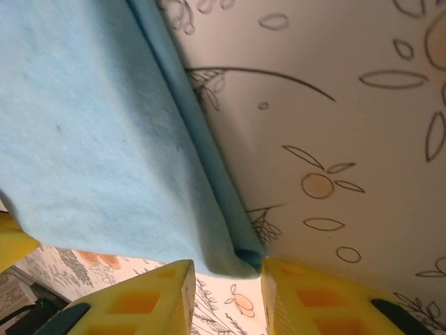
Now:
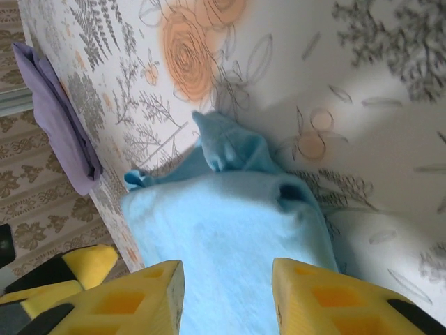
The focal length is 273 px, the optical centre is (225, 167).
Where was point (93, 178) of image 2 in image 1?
out of view
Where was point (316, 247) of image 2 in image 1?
moved
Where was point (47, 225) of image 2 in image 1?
out of view
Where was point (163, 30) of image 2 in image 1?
out of view
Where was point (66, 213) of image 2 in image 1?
out of view
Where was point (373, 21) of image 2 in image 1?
moved
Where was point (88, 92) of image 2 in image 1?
out of view
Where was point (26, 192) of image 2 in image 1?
out of view
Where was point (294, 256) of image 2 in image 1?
moved
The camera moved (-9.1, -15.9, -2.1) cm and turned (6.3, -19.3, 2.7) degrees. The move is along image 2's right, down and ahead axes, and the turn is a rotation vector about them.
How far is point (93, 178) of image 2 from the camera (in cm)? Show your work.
Same point in image 1: out of view, so can't triangulate
Depth by eye ~ 39.5 cm
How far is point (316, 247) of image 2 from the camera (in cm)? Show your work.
Same point in image 1: it moved, so can't triangulate
Depth by eye ~ 10.0 cm
